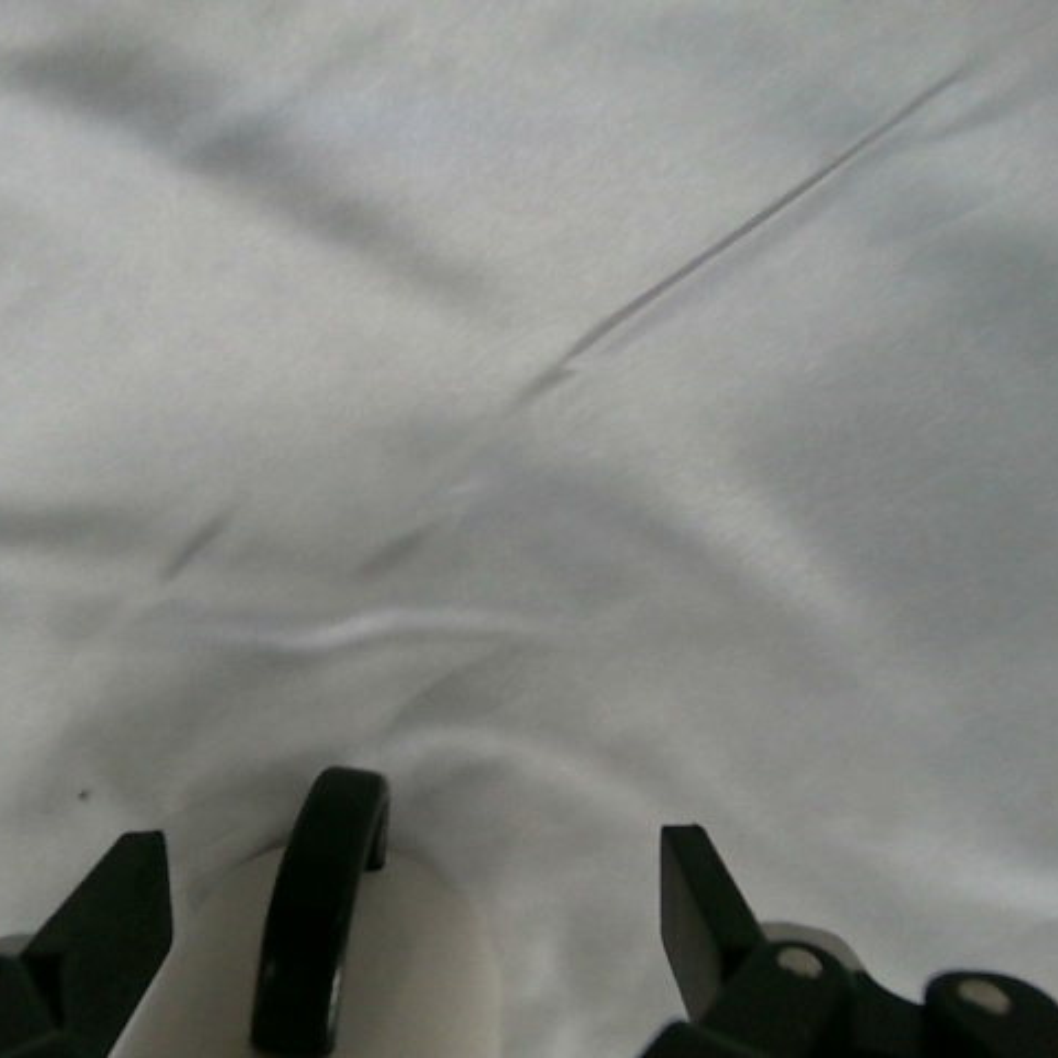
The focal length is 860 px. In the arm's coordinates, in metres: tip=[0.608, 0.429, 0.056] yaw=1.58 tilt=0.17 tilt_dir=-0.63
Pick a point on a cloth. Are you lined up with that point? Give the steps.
Cloth: at (594, 419)
Spot straight below the gripper: (452, 711)
Offset right in the picture ≈ 0.034 m
Offset up in the picture ≈ 0.074 m
Picture right, in the arm's axes = (cos(yaw), sin(yaw)) = (cos(1.58), sin(1.58)) = (-0.009, 1.000)
Picture up, in the arm's axes = (-sin(yaw), cos(yaw)) = (-1.000, -0.009)
Move = offset right * picture right + offset up * picture up = 0.034 * (-0.009, 1.000) + 0.074 * (-1.000, -0.009) = (-0.074, 0.033) m
Target = tip + move = (0.608, 0.429) + (-0.074, 0.033) = (0.534, 0.462) m
Distance to move = sqrt((-0.074)^2 + 0.033^2) = 0.081 m
Lined up (within 0.02 m)? 0.081 >= 0.02, so no
